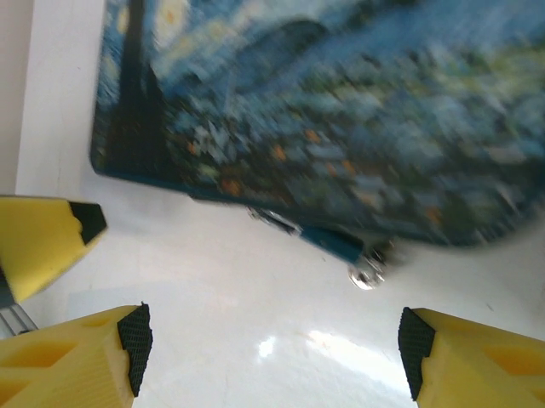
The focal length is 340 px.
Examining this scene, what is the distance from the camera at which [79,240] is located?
171 millimetres

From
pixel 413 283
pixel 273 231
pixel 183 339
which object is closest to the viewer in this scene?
pixel 413 283

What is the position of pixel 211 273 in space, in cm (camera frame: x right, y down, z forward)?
(-3.7, 4.4, 21.1)

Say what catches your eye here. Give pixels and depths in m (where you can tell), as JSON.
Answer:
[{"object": "bench", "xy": [332, 348], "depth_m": 0.153}, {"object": "painted box", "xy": [341, 111]}]

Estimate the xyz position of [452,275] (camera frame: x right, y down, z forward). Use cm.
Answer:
(6.7, 2.7, 12.3)

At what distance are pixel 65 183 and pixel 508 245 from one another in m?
0.433

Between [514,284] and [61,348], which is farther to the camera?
[514,284]

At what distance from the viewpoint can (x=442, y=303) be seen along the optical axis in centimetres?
12.4

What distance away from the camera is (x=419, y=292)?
0.130 m

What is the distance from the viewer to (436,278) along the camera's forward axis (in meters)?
0.126

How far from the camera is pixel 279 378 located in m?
0.172

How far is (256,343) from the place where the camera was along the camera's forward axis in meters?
0.184

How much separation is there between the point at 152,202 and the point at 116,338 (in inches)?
7.85

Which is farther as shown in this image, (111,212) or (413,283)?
(111,212)

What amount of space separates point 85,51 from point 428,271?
0.417m

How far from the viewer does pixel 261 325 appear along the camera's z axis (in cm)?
18.2

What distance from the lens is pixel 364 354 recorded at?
143 millimetres

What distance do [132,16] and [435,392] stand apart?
0.167m
